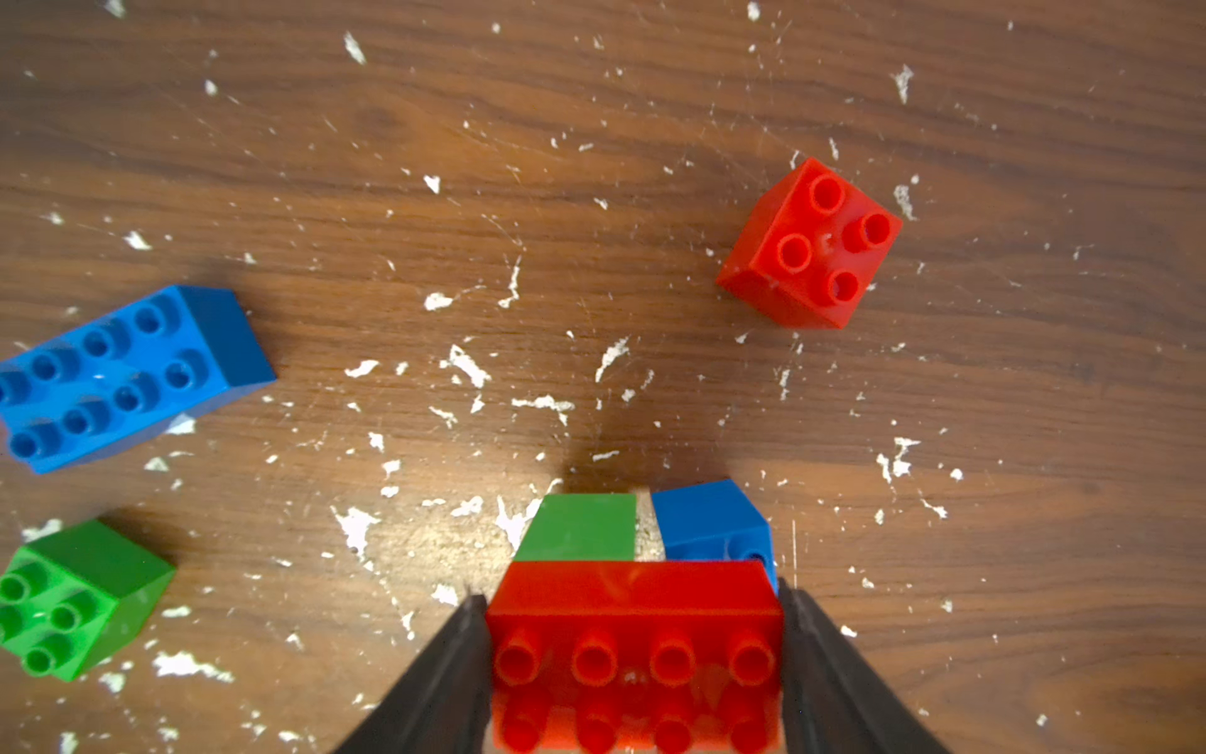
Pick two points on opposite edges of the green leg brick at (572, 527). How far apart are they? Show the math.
True size ≈ 3.1 cm
Endpoints: (529, 527), (635, 527)
Apparent size = 635 - 529 = 106 px
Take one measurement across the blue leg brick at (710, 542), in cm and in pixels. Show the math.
True size ≈ 3.0 cm
Endpoints: (666, 551), (769, 532)
Apparent size = sqrt((769 - 666)^2 + (551 - 532)^2) = 105 px
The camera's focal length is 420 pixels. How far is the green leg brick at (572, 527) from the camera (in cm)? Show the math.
Depth = focal length * true size / apparent size = 420 * 3.1 / 106 = 12.3 cm
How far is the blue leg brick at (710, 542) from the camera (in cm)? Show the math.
Depth = focal length * true size / apparent size = 420 * 3.0 / 105 = 12.0 cm
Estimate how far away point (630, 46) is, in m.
0.140
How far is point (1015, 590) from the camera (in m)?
0.170
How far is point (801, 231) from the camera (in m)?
0.113
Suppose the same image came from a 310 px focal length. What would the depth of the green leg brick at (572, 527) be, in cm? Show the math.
Depth = focal length * true size / apparent size = 310 * 3.1 / 106 = 9.1 cm
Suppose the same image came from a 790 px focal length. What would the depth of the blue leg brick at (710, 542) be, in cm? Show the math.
Depth = focal length * true size / apparent size = 790 * 3.0 / 105 = 22.6 cm
